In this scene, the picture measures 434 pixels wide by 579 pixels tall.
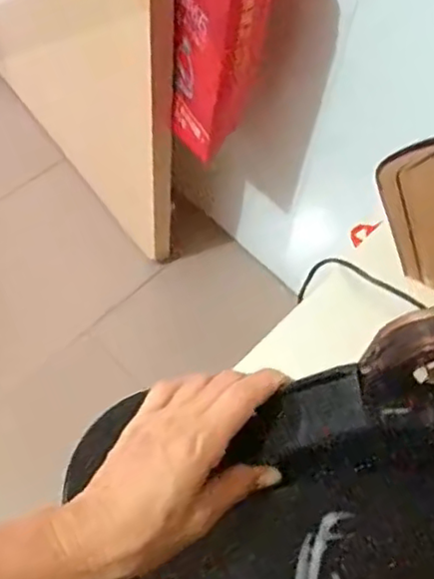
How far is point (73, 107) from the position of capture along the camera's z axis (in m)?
1.823

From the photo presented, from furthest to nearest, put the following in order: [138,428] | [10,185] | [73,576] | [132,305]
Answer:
[10,185]
[132,305]
[138,428]
[73,576]

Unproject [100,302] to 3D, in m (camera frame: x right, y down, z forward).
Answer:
(-0.247, 0.028, 1.370)

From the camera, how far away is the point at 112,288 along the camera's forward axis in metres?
1.387

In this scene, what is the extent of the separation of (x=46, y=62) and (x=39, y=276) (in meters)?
0.777

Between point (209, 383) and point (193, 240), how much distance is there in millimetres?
1035

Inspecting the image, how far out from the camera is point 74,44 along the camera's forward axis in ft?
6.064

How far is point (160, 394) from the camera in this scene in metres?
0.393

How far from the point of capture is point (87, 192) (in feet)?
4.910

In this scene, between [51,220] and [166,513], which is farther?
[51,220]

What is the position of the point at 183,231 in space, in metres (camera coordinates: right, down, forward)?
(-0.073, -0.127, 1.393)

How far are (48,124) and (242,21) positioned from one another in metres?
1.189

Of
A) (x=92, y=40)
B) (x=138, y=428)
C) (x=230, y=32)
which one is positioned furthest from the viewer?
(x=92, y=40)

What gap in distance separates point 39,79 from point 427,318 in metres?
1.804

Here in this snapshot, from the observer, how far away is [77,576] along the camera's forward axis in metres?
0.323

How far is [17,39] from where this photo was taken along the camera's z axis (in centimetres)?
182.3

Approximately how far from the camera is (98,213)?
146.5cm

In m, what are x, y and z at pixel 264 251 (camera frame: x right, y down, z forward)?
(0.106, -0.086, 1.429)

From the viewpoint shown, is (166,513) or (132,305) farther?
(132,305)

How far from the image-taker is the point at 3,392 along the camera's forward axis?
130.1 cm

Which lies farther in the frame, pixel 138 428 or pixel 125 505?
pixel 138 428

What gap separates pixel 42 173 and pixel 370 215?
76.7cm

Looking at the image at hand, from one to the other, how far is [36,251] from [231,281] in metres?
0.449
